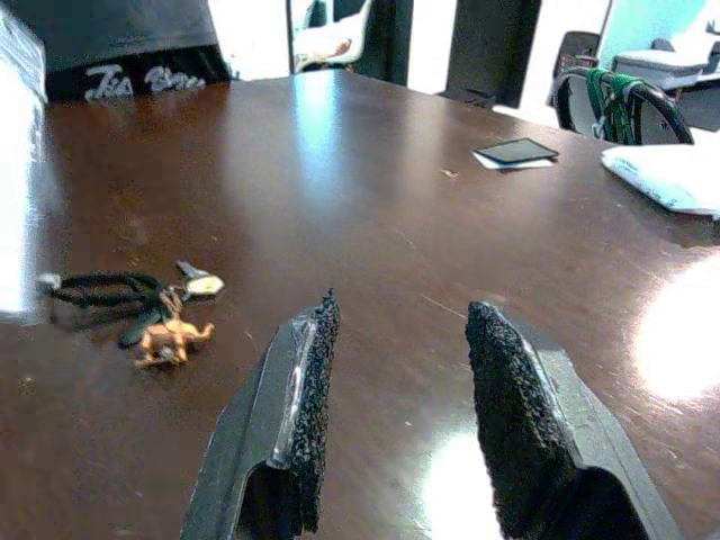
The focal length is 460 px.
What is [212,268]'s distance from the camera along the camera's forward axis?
0.314 m

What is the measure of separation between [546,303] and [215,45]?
31.52 inches

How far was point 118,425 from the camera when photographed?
7.65 inches

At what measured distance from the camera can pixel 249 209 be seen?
40.1 centimetres

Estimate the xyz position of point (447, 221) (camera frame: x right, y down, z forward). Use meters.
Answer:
(0.073, -0.034, 0.376)

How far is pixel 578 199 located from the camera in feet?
1.364

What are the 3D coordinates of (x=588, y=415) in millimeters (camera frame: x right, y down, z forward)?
(37, 25, 74)

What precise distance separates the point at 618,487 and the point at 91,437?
0.197 metres

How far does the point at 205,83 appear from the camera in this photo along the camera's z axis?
857 millimetres

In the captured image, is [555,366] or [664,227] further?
[664,227]

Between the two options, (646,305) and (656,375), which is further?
(646,305)

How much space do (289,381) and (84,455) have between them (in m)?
0.151

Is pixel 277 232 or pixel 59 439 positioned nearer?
pixel 59 439

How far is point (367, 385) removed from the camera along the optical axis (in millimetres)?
213

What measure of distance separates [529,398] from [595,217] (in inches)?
13.82

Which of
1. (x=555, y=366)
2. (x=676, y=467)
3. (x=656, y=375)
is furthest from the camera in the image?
(x=656, y=375)

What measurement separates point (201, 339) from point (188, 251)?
0.117 m

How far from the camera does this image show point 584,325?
0.823 ft

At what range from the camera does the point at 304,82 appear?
867 mm

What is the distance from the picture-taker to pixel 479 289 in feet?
0.933

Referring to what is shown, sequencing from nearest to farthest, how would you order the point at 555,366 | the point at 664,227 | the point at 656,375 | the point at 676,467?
the point at 555,366 → the point at 676,467 → the point at 656,375 → the point at 664,227

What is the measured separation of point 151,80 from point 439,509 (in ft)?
2.775

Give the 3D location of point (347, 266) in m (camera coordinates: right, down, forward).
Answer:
(-0.008, 0.003, 0.314)
